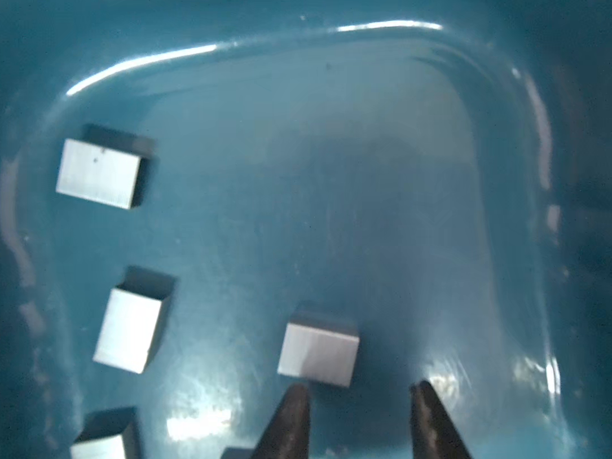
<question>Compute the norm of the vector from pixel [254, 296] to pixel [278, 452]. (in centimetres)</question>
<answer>That's roughly 3.7 centimetres.</answer>
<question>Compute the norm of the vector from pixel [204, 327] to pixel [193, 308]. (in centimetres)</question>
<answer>That's roughly 0.6 centimetres.</answer>
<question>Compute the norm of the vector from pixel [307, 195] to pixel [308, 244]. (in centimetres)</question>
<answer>That's roughly 1.2 centimetres.</answer>
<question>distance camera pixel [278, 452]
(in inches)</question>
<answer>Approximately 3.0 inches.</answer>
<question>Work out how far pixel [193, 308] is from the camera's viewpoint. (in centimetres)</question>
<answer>Close to 10.6 centimetres.</answer>
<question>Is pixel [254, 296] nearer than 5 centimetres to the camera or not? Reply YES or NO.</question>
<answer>NO</answer>
